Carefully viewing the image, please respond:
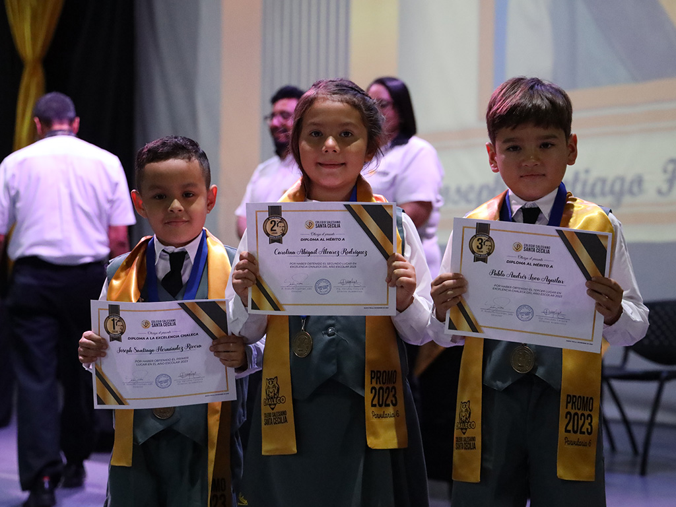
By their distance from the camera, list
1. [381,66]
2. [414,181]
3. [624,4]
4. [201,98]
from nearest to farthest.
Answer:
[414,181]
[624,4]
[381,66]
[201,98]

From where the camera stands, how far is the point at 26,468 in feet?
11.4

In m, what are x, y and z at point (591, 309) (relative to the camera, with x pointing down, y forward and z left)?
(0.12, 1.60, -0.55)

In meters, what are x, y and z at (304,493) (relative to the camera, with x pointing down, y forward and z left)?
(0.56, 1.74, 0.08)

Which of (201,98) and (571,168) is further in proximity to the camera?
(201,98)

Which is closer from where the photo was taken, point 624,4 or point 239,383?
point 239,383

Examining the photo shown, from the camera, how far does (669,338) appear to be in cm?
424

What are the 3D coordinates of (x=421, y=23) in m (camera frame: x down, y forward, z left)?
(-1.52, 4.89, -0.55)

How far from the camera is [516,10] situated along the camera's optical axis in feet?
14.9

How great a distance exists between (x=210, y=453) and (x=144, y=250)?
572 mm

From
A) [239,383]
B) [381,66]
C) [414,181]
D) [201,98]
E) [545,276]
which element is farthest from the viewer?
[201,98]

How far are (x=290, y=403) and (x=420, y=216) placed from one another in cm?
165

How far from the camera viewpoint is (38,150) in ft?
12.7

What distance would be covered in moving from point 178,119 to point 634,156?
359 centimetres

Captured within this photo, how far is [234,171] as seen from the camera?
230 inches

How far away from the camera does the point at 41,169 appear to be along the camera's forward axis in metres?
3.83

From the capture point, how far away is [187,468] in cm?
187

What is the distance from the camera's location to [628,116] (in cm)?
432

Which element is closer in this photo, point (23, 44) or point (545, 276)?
point (545, 276)

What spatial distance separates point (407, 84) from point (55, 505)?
130 inches

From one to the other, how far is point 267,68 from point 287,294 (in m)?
4.21

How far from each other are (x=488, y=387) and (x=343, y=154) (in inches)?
25.5

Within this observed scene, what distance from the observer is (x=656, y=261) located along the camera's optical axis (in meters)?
4.46
